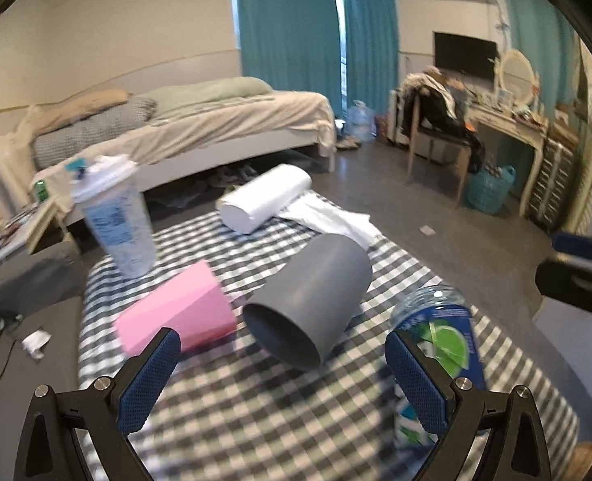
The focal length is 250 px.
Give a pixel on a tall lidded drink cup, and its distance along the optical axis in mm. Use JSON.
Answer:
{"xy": [117, 217], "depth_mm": 218}

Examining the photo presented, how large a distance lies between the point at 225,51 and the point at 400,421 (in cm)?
322.6

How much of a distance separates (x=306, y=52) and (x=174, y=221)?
9.527ft

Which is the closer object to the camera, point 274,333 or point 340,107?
point 274,333

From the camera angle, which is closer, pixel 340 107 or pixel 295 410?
pixel 295 410

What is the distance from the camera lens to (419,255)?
106.2cm

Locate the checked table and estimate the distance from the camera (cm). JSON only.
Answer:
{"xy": [251, 428], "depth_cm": 13.7}

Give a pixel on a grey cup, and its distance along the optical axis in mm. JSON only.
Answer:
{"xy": [312, 298], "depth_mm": 155}

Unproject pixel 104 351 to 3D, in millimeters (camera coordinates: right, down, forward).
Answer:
(-191, 107, 176)

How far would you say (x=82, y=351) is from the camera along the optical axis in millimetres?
172

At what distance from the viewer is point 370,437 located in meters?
0.129

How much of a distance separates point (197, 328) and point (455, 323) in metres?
0.184

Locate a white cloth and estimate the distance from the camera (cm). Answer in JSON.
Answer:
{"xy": [328, 217], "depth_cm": 32.1}

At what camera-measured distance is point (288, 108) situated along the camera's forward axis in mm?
1417

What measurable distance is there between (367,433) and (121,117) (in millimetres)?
1666

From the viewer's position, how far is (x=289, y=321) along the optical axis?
193 mm

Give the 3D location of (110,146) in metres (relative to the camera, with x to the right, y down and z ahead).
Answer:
(-0.976, -0.530, 0.999)

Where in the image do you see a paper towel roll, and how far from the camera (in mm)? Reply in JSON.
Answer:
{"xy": [263, 197], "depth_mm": 332}

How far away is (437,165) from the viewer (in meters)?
2.150

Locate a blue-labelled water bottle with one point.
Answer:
[442,339]

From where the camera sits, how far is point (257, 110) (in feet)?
4.425

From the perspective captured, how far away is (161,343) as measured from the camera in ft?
0.281

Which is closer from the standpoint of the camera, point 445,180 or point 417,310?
point 417,310
